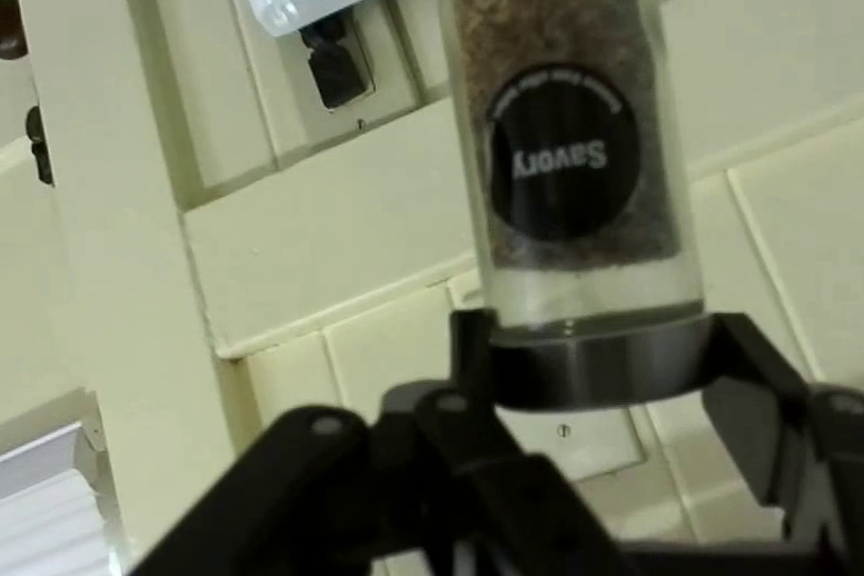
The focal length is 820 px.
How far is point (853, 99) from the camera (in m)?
0.422
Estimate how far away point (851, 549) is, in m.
0.087
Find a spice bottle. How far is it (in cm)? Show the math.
Pixel: (577, 184)
Endpoints: (462, 139), (673, 107)
Span in pixels = sqrt((673 - 462)^2 + (139 - 107)^2) = 213 px
Actual span ≈ 4.0 cm
Depth = focal length * actual span / span in pixels = 820 * 4.0 / 213 = 15.4 cm
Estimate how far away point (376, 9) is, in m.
0.523
